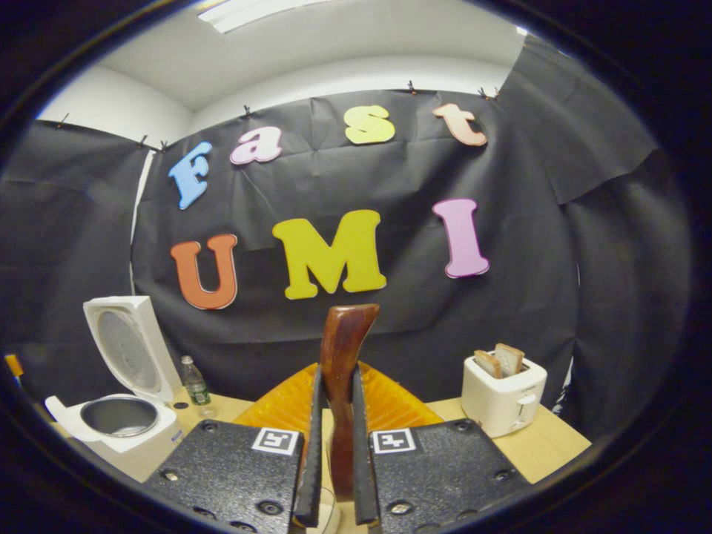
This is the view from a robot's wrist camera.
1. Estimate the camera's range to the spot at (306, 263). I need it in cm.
The camera is 78.9 cm from the spot at (306, 263).
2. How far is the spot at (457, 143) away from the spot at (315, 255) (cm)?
Estimated: 76.5 cm.
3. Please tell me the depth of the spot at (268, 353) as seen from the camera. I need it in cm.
The camera is 75.3 cm from the spot at (268, 353).
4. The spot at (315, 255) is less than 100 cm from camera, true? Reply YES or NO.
YES
